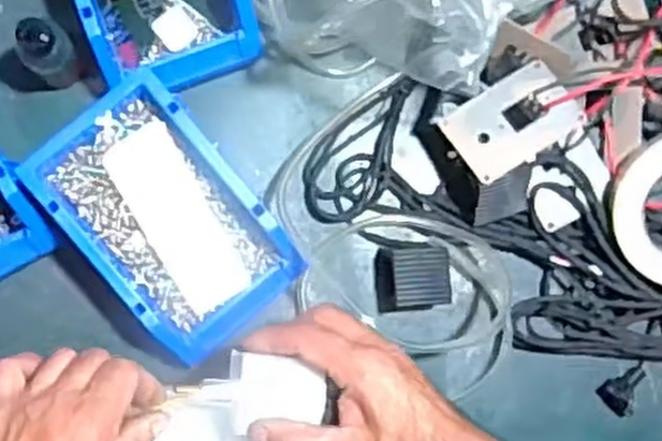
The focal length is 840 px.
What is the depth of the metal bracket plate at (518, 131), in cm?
60.6
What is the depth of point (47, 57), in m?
0.57
